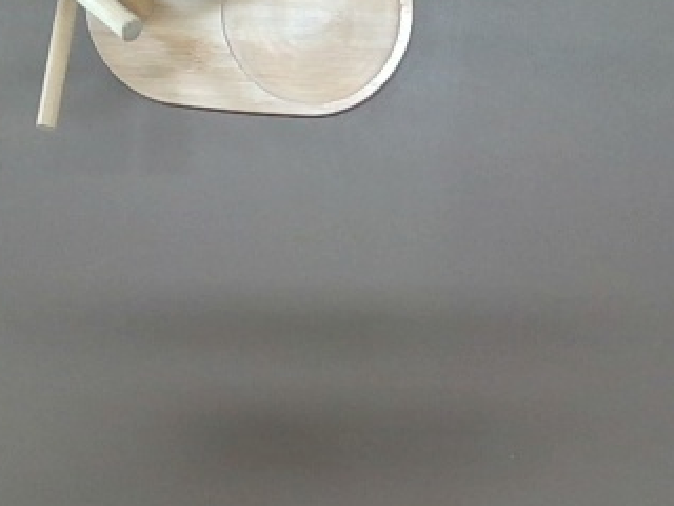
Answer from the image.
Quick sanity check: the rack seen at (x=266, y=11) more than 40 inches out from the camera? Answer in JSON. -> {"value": false}
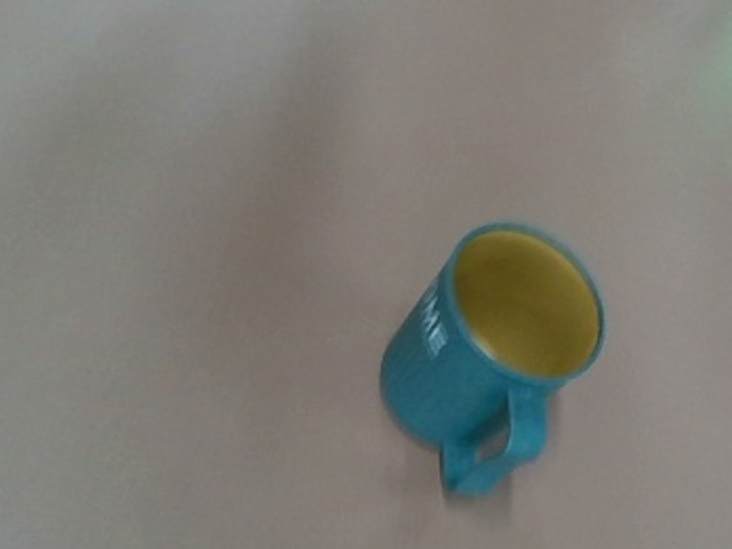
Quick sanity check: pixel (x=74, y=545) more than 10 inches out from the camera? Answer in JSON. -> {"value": true}
